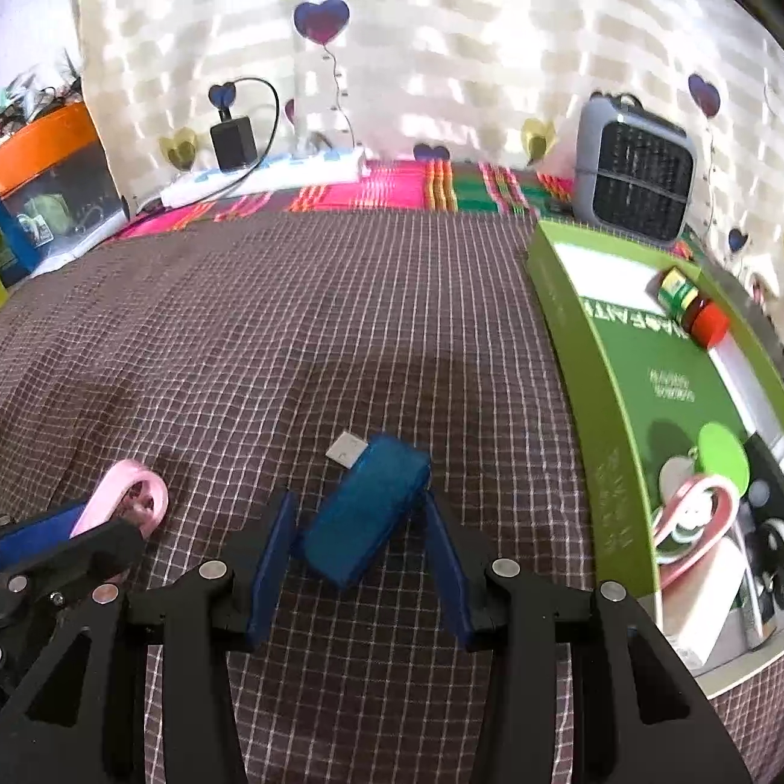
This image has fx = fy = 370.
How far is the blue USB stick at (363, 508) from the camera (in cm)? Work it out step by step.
Actual size ≈ 4.9 cm
Edge pixels: (318, 572), (409, 446)
Size in the image = √((409 - 318)² + (572 - 446)²) = 155 px
Distance from the camera = focal length · actual size / size in the image = 370 · 4.9 / 155 = 11.7 cm
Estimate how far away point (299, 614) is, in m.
0.10
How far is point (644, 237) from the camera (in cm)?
22.4
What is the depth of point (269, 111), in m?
0.36
